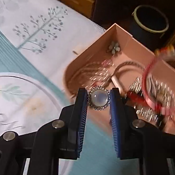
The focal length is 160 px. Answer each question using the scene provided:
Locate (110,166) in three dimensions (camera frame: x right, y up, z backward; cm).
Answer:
(2.9, -11.5, -21.2)

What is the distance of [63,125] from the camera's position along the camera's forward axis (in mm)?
85

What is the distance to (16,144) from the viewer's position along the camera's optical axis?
0.229 ft

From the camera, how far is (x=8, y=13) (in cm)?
28.9

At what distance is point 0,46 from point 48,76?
0.364 feet

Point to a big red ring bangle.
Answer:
[173,83]

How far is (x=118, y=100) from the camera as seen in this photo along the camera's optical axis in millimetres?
108

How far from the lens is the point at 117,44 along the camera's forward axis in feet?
0.870

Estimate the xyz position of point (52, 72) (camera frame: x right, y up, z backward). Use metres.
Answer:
(-0.056, 0.023, -0.255)

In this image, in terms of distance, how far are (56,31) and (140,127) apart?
0.252m

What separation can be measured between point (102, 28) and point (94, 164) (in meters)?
0.239

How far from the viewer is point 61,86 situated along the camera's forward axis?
0.814 ft

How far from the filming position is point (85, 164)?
0.693ft

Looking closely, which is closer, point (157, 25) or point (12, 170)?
point (12, 170)

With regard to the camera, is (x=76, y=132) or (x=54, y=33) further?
(x=54, y=33)

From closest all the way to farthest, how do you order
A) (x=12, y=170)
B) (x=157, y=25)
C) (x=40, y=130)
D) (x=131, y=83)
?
(x=12, y=170), (x=40, y=130), (x=131, y=83), (x=157, y=25)

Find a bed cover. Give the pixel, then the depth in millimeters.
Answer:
(2, 51), 259 millimeters

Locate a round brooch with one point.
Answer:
(99, 98)

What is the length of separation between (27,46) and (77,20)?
0.109 metres

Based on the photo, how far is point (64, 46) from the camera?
0.274m

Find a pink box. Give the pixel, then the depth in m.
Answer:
[129, 40], 0.241 m
